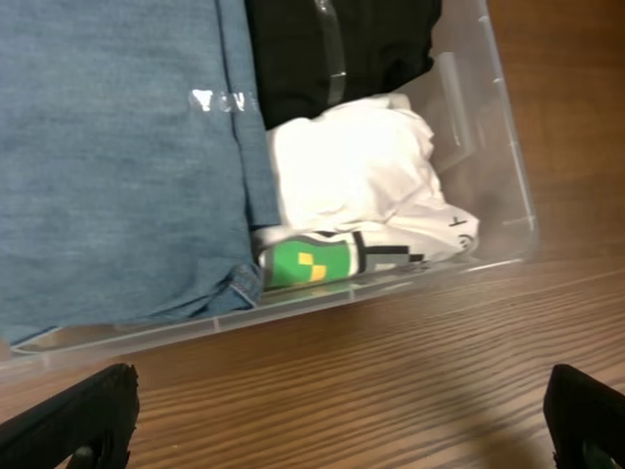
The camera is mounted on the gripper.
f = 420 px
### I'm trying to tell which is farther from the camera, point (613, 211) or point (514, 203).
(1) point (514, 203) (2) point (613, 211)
(2) point (613, 211)

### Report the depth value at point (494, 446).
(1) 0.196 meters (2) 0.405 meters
(2) 0.405 meters

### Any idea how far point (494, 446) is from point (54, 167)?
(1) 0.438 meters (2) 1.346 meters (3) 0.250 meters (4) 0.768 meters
(1) 0.438 meters

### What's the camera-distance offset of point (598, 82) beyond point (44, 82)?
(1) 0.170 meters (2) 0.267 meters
(2) 0.267 meters

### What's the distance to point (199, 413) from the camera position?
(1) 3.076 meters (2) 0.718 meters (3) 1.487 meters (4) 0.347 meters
(4) 0.347 meters

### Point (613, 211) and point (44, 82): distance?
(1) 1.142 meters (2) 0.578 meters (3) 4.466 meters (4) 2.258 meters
(2) 0.578 meters

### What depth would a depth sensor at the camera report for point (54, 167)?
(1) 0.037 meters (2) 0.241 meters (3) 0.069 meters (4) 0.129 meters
(2) 0.241 meters

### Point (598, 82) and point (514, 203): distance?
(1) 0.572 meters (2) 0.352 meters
(2) 0.352 meters

